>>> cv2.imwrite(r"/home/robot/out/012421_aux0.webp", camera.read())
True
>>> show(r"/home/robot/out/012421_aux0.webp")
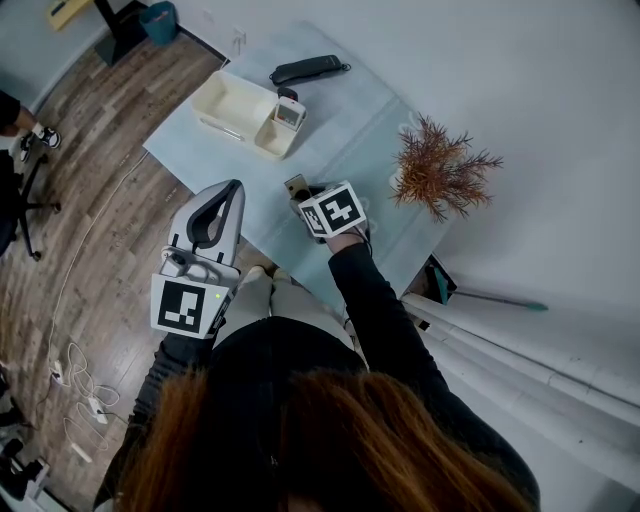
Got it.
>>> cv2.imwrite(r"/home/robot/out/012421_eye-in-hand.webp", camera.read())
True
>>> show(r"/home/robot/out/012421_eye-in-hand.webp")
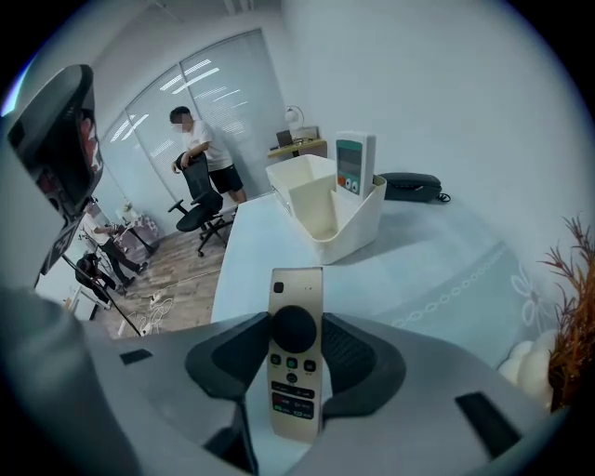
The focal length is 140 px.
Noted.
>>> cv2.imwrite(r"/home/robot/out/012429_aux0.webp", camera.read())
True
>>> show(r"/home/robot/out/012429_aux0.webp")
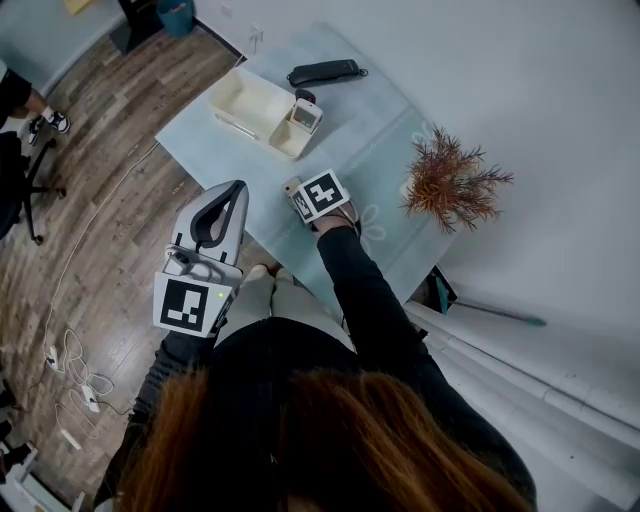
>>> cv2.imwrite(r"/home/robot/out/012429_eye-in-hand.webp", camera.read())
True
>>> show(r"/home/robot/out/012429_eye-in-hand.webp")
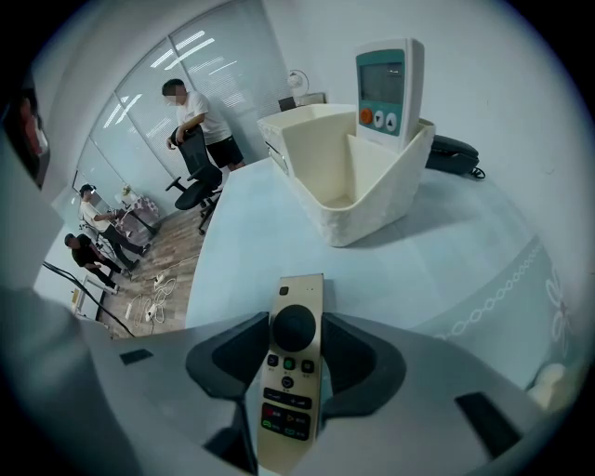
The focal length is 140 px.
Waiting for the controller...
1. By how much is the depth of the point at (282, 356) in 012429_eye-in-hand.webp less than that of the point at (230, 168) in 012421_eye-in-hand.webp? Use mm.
1446 millimetres.
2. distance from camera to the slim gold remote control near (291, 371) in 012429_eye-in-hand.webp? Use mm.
78 millimetres.
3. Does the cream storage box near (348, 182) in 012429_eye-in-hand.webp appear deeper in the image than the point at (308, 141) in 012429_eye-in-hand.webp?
Yes.
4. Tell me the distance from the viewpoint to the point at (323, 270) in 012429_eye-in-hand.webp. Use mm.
136 millimetres.
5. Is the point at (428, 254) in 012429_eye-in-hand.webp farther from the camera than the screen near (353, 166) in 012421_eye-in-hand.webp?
No.
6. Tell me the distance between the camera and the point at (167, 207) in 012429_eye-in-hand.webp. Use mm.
2023 millimetres.
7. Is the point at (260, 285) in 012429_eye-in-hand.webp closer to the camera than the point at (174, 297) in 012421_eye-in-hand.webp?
Yes.
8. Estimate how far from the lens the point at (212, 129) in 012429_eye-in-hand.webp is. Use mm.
1126 millimetres.
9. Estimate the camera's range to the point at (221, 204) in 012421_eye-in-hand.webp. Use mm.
1527 millimetres.
